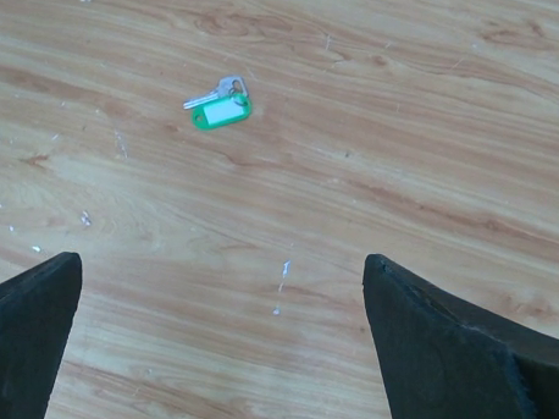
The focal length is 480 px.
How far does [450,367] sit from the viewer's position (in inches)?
3.63

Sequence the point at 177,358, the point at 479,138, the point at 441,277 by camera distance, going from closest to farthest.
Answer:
the point at 177,358, the point at 441,277, the point at 479,138

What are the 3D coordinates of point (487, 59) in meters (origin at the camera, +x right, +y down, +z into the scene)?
(0.176, -0.128, 0.416)

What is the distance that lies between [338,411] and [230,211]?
166mm

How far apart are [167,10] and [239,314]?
264mm

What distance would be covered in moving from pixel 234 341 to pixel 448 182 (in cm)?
20.9

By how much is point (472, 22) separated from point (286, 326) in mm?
305

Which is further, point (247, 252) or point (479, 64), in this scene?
point (479, 64)

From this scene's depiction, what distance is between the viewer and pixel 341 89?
39.9 cm

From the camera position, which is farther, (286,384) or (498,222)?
(498,222)

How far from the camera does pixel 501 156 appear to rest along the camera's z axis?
15.67 inches

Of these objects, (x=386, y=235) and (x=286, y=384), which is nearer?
(x=286, y=384)

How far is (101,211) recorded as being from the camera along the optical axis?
14.19 inches

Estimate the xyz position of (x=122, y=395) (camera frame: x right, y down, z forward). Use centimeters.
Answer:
(-11.3, 13.4, 33.5)

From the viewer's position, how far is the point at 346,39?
0.41 m

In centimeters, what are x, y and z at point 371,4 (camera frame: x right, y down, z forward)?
(8.0, -17.9, 41.8)

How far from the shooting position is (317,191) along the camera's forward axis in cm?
37.9

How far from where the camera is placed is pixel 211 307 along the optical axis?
1.159 feet

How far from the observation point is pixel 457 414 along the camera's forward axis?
0.09 m

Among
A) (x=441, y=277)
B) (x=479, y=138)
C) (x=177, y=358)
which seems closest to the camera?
(x=177, y=358)

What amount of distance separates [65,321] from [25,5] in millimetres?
370

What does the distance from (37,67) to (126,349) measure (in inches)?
9.59

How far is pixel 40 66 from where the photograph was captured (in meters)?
0.38
